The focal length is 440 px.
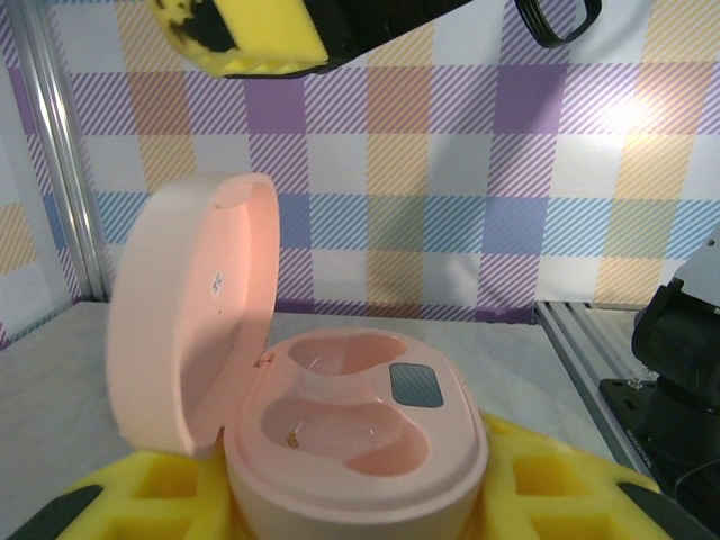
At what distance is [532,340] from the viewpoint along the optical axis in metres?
0.580

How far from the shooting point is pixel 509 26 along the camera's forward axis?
22.16 inches

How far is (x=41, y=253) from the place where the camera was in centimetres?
66.5

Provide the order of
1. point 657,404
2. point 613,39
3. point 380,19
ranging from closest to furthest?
point 380,19 < point 657,404 < point 613,39

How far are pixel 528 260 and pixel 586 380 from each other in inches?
8.88

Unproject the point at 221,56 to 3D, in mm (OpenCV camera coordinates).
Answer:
(-39, -63, 129)

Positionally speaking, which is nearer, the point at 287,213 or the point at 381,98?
the point at 381,98

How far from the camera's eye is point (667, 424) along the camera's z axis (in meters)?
0.372

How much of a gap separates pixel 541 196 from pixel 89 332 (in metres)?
0.667

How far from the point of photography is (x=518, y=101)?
1.948 ft

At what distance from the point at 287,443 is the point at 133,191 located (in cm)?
74.6

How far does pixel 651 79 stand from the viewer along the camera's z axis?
565mm

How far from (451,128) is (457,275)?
220 mm

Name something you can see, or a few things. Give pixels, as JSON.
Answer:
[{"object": "raised lid", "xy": [192, 326]}]

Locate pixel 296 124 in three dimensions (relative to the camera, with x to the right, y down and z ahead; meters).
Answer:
(-0.083, -0.213, 0.640)

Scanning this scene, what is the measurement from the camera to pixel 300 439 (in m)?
0.064

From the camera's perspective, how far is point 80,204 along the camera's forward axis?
69.7 centimetres

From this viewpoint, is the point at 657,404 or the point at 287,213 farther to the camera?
the point at 287,213
